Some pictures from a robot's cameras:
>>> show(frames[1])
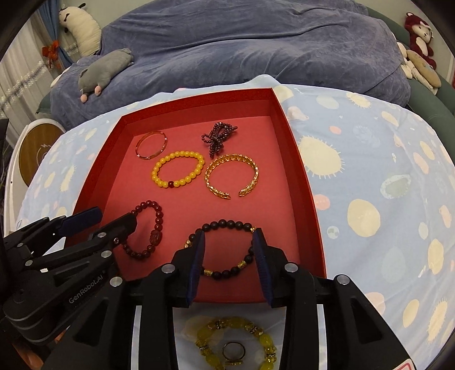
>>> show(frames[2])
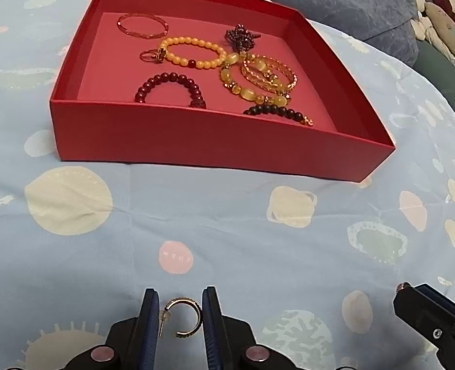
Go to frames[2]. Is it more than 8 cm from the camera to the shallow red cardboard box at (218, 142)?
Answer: yes
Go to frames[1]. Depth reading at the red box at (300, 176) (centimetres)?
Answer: roughly 14.2 cm
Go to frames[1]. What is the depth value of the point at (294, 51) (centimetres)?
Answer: roughly 60.2 cm
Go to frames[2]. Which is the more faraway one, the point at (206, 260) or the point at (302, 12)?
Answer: the point at (302, 12)
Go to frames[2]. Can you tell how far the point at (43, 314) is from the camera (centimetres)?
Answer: roughly 11.7 cm
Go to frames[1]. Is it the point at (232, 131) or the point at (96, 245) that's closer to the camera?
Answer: the point at (96, 245)
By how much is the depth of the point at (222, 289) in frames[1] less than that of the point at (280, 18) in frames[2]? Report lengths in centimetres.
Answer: 21.4 cm
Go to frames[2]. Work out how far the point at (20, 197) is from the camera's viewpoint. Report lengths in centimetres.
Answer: roughly 14.7 cm
